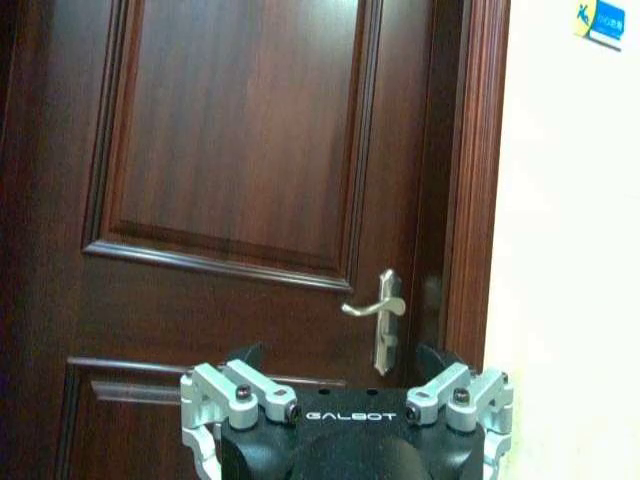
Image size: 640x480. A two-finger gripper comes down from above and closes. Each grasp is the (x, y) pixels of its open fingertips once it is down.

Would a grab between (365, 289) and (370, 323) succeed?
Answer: Yes

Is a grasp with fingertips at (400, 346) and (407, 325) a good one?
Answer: No

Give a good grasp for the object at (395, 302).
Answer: [[367, 293], [367, 320]]

